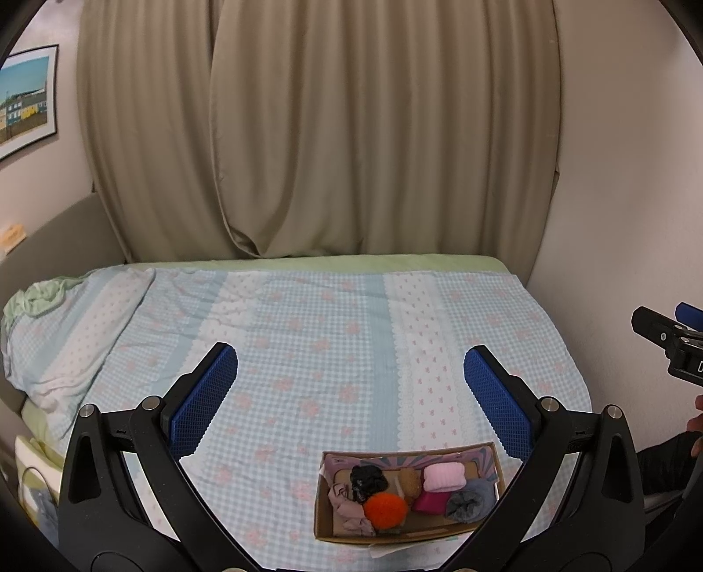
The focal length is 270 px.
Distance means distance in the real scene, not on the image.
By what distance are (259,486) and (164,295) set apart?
904 mm

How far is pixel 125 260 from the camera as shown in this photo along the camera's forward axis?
1122mm

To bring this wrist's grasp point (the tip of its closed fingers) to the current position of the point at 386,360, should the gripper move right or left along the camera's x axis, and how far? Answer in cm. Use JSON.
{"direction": "right", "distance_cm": 10.5}

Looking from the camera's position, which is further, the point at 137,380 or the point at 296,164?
the point at 296,164

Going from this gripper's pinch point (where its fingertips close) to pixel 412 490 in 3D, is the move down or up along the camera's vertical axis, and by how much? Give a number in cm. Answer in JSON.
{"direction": "down", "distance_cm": 40.0}

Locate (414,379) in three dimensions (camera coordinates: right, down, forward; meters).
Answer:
(0.176, 0.288, 0.683)

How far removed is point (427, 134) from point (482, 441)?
3.151 feet

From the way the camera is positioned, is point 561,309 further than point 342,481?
Yes

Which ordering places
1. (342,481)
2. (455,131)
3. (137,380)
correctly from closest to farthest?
(342,481)
(137,380)
(455,131)

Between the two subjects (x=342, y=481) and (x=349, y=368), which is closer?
(x=342, y=481)

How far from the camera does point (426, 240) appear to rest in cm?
106.4

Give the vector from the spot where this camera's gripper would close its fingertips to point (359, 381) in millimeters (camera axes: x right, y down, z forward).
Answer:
(26, 254, 553)

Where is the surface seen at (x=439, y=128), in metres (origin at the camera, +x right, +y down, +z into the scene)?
(0.313, -0.506, 0.812)

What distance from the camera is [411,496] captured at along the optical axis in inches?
15.62

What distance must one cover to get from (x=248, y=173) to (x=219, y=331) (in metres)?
0.568

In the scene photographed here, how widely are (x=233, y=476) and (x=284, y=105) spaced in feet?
3.587

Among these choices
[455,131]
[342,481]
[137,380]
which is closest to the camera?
[342,481]

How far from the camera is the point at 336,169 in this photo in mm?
925

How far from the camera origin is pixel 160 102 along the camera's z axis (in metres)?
0.729

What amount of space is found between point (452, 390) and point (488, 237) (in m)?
0.704

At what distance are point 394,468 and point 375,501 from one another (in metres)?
0.099

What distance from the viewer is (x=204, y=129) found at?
81.5cm

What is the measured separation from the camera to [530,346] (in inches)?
27.67

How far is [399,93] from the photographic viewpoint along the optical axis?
30.37 inches

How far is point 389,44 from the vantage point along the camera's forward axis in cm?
66.2

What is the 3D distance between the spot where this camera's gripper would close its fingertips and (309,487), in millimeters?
527

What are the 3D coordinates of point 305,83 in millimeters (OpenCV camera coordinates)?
(-154, -660, 763)
